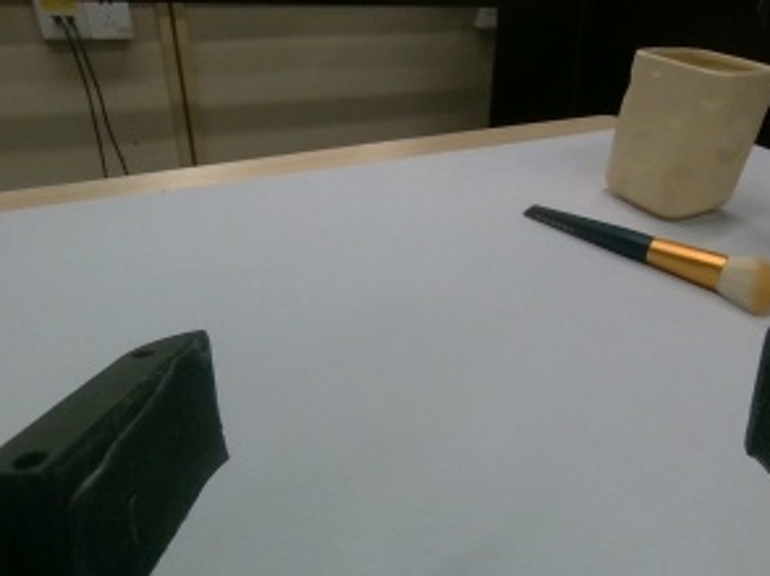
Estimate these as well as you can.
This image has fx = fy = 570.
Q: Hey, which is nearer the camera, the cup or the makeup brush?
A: The makeup brush.
